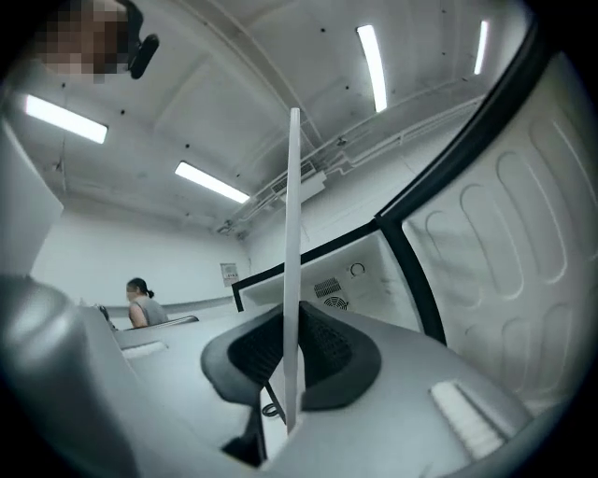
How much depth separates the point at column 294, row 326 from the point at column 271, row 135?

6.3 feet

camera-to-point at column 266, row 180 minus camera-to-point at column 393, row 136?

3.1 feet

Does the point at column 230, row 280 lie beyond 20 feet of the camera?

nope

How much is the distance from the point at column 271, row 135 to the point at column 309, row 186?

3.7 feet

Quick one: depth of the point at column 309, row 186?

8.6 feet

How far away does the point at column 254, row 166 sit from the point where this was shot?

8.0 feet

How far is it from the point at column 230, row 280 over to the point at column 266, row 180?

7.7 feet

